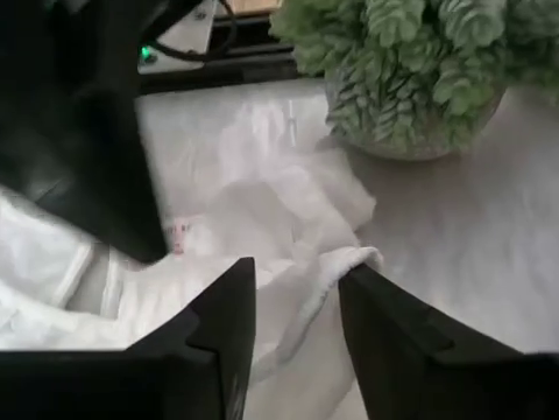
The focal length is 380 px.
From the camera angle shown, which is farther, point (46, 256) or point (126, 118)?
point (46, 256)

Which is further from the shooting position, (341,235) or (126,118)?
(341,235)

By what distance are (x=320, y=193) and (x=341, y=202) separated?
12 mm

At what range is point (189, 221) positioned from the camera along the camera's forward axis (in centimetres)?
20.8

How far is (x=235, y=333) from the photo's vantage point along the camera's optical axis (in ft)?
0.234

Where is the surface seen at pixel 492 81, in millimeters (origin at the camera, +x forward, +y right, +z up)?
(129, 70, 43)

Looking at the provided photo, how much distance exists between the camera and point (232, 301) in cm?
7.6

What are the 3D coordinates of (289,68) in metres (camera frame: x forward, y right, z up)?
(0.274, 0.007, 0.102)

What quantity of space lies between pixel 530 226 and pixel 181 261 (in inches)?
6.97

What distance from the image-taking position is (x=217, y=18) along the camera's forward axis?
0.306 meters

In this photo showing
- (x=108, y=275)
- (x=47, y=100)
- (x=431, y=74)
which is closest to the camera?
(x=47, y=100)

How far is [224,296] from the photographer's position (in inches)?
3.03

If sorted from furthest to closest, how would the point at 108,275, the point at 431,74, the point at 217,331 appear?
the point at 108,275
the point at 431,74
the point at 217,331

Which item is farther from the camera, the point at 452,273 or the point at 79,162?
the point at 452,273

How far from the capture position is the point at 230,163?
24.0 centimetres

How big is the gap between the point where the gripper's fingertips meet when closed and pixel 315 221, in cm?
7.8

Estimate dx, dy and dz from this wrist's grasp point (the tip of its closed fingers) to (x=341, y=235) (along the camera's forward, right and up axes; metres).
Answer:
(0.073, 0.025, 0.007)

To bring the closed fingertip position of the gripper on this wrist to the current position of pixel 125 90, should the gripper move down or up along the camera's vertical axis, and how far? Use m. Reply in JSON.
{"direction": "up", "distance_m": 0.056}

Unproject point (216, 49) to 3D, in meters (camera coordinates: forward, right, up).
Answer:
(0.279, -0.047, 0.119)

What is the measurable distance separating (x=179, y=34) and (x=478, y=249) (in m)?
0.250

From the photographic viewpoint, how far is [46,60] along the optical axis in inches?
3.39

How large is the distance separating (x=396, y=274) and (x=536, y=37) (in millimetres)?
109

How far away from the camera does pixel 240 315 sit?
0.251 ft

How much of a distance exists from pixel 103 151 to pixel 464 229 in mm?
174

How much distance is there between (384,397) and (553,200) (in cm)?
18.2

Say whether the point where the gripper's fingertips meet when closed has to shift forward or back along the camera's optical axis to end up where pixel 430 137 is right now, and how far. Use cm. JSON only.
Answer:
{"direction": "forward", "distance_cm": 4.6}

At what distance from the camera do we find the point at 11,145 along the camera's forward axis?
0.306 feet
